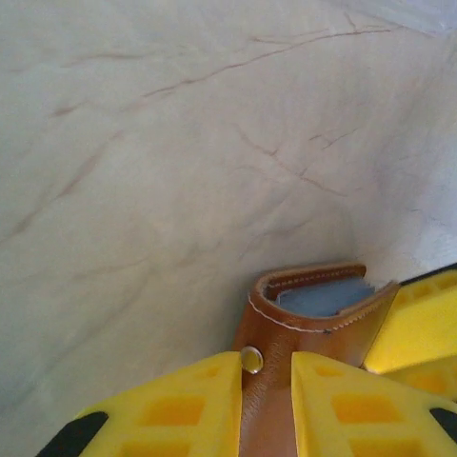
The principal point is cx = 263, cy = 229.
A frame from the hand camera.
<question>Estimate the small metal stud's position minus the fingertip point, component-wise along the camera axes x right, y down, z forward, in inches.</question>
<answer>-0.2, 0.0, 0.2</answer>
